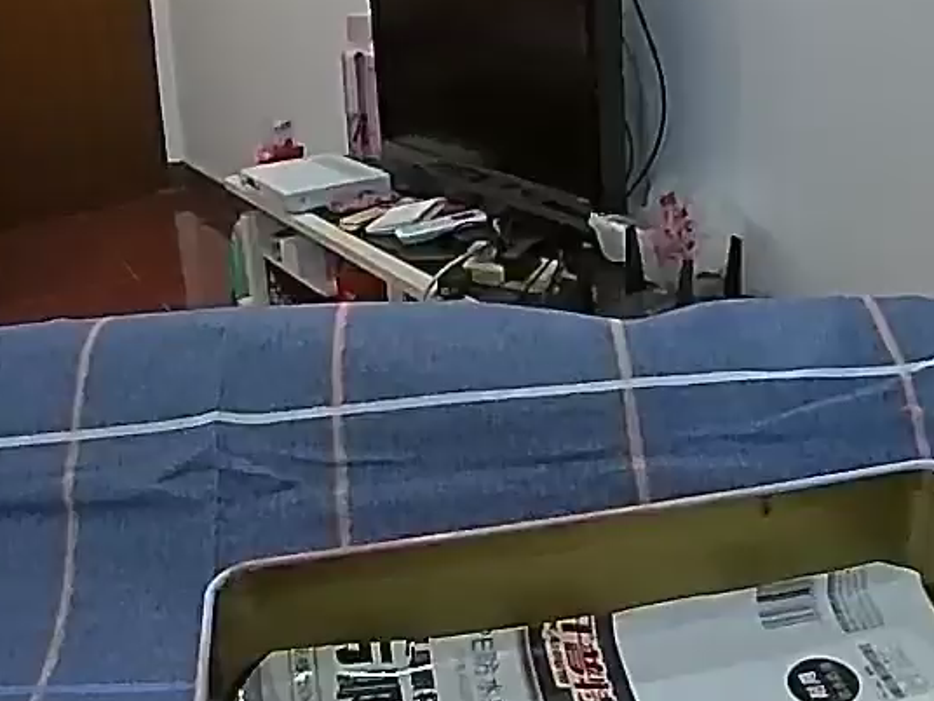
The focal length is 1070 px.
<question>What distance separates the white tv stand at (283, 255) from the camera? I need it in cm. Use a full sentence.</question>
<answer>From the viewpoint of this photo, the white tv stand at (283, 255) is 224.6 centimeters away.</answer>
